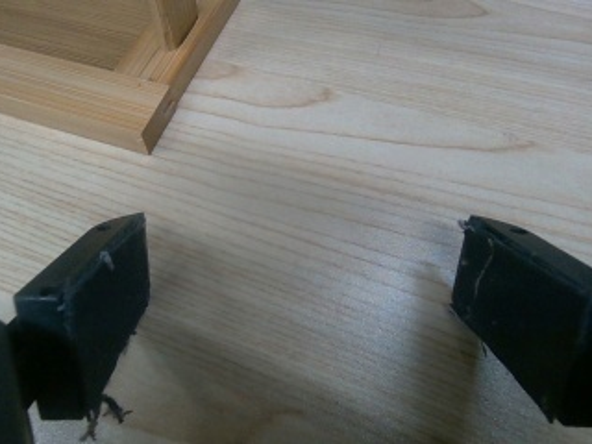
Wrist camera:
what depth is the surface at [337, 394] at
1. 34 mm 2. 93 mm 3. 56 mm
2.
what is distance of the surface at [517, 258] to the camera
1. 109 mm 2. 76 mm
2.
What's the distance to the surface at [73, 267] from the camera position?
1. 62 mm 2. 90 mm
1.
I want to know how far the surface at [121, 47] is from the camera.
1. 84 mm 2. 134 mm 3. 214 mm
2.
